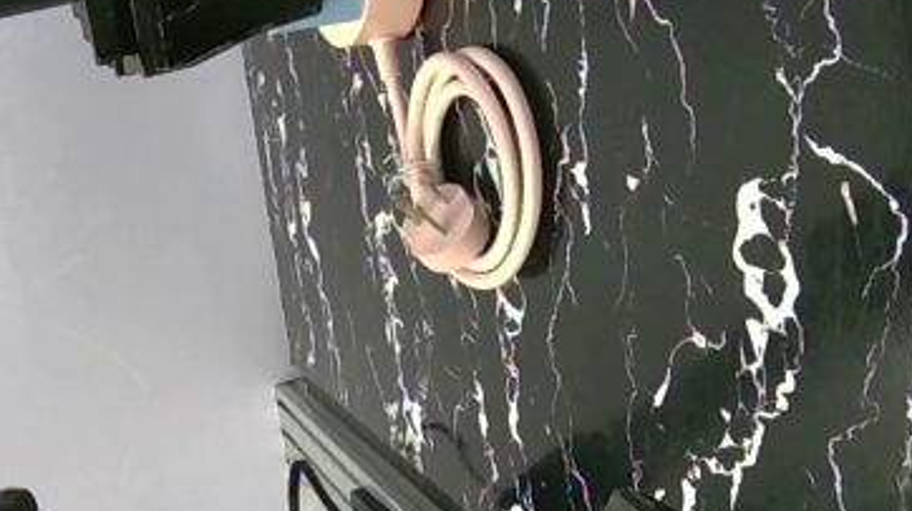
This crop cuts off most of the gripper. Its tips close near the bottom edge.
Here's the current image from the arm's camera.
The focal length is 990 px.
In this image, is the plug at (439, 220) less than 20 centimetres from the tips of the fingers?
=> no
